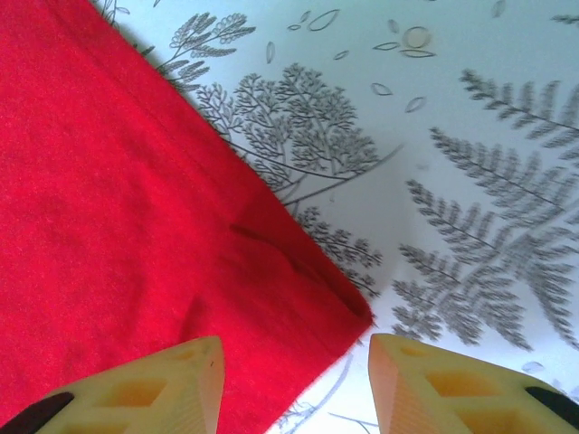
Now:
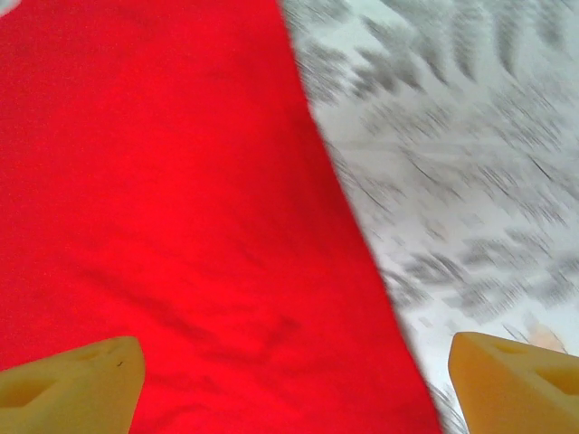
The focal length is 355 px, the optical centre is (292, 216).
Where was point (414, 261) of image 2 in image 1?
out of view
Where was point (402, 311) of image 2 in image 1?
out of view
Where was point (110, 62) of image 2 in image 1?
out of view
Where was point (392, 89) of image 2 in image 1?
[470, 337]
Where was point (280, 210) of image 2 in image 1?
out of view
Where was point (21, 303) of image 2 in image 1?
out of view
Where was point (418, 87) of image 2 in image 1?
[521, 342]
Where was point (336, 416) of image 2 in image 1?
out of view
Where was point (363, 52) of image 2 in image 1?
[410, 252]
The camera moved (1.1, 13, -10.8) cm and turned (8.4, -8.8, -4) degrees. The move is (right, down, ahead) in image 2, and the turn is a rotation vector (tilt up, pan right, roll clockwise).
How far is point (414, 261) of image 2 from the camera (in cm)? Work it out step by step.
Same point in image 1: out of view, so can't triangulate
Depth by eye ≈ 18.1 cm
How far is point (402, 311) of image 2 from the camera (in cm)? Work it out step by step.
Same point in image 1: out of view, so can't triangulate
Depth by eye ≈ 17.9 cm
